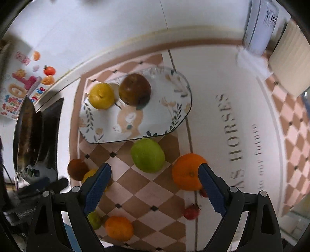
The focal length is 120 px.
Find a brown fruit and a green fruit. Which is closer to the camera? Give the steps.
Brown fruit: at (135, 89), depth: about 21.0 cm
Green fruit: at (147, 155), depth: about 18.6 cm
Depths: 18.6 < 21.0
Closer: green fruit
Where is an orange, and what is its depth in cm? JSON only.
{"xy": [189, 171], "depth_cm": 16.6}
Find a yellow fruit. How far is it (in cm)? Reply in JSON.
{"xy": [102, 96], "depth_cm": 22.7}
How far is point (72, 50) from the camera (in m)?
0.250
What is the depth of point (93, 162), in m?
0.265
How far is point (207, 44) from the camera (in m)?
0.263
